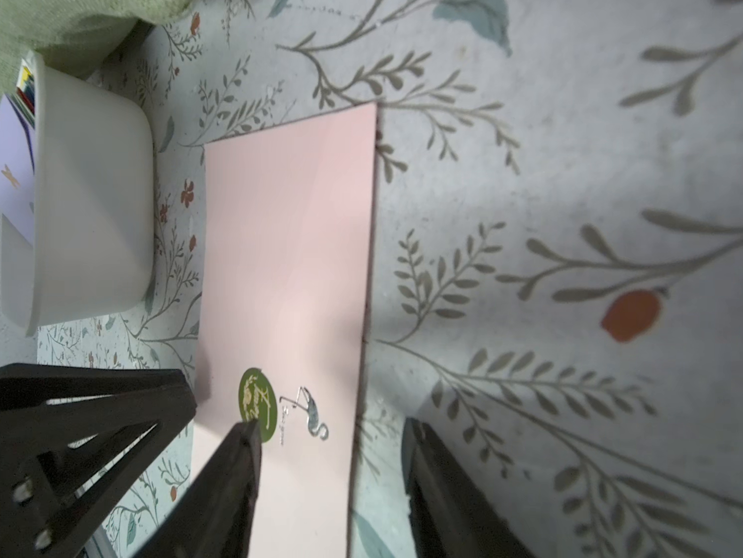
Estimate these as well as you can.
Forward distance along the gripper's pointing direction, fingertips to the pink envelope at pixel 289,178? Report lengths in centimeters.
Roughly 7.4 centimeters.
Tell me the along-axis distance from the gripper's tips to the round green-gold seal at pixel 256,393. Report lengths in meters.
The round green-gold seal at pixel 256,393 is 0.046 meters ahead.
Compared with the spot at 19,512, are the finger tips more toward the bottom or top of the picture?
The finger tips are closer to the top edge than the spot at 19,512.
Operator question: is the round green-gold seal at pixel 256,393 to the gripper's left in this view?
Yes.
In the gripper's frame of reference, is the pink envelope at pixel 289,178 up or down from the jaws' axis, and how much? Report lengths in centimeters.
In the tool frame, the vertical correction needed to align with the pink envelope at pixel 289,178 is 5.2 centimeters up.
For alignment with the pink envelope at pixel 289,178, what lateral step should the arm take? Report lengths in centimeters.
It comes to 1.8 centimeters left.
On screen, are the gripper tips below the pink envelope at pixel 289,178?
Yes.
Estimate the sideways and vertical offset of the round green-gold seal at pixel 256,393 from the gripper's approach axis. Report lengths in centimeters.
The in-plane displacement from the gripper axis to the round green-gold seal at pixel 256,393 amounts to 3.4 centimeters left and 3.2 centimeters down.
